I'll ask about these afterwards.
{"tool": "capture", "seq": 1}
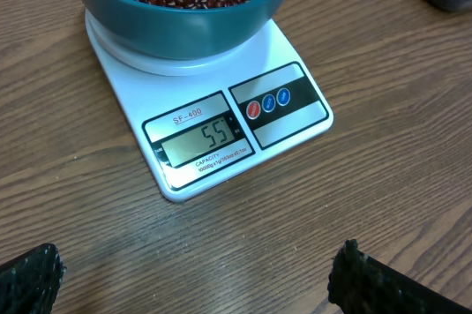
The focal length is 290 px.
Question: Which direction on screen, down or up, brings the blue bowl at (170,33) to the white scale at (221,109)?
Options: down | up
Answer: down

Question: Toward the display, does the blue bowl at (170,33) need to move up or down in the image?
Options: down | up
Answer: down

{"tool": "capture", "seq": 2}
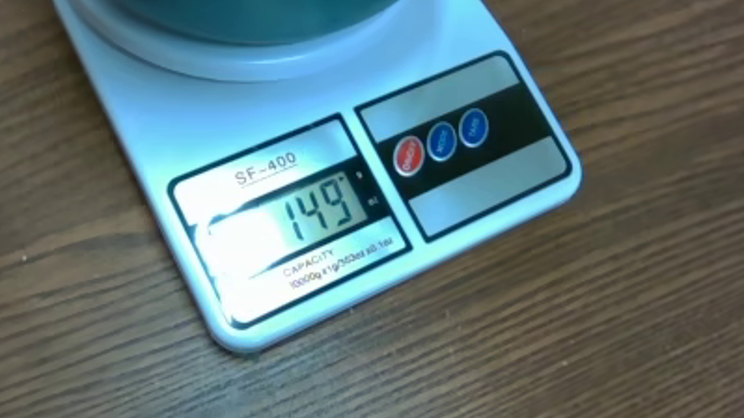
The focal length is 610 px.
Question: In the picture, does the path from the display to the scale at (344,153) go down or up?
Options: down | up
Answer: up

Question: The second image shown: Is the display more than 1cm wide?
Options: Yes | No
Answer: Yes

